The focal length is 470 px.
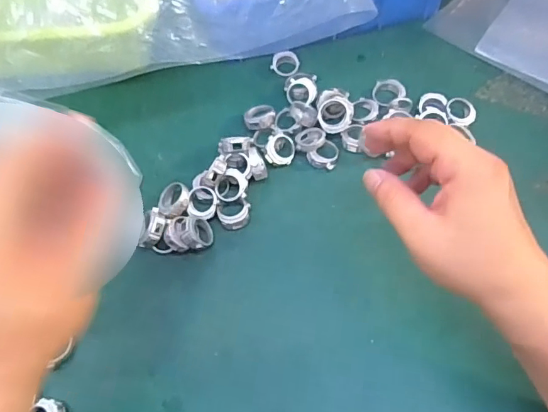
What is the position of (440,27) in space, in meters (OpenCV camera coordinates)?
(0.162, -0.173, 0.445)

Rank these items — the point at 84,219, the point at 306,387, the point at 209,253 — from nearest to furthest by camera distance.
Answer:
the point at 84,219 < the point at 306,387 < the point at 209,253

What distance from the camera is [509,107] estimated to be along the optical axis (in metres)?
0.396

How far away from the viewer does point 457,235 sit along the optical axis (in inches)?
9.40

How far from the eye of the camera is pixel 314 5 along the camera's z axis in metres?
0.367

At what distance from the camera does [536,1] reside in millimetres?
444

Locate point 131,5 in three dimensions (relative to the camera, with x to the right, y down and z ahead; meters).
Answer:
(-0.119, -0.167, 0.383)

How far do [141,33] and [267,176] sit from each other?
153 mm

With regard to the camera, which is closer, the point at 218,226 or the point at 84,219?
the point at 84,219

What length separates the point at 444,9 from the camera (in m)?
0.459

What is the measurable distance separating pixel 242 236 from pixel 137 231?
104 millimetres

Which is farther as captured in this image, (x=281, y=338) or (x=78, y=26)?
(x=78, y=26)

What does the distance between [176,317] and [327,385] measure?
0.113m

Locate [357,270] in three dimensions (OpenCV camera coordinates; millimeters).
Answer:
(61, 46, 340)

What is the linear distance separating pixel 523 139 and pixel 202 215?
0.875ft

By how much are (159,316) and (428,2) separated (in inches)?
14.42

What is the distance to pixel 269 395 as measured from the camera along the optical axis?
0.306 meters

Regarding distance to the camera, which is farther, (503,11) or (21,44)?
(503,11)

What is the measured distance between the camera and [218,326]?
1.084 feet

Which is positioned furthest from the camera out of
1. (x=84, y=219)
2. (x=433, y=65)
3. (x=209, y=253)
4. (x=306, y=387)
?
(x=433, y=65)

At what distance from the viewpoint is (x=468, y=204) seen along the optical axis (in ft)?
0.776

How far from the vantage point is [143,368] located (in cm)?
32.1

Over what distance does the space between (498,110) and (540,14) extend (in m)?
0.128
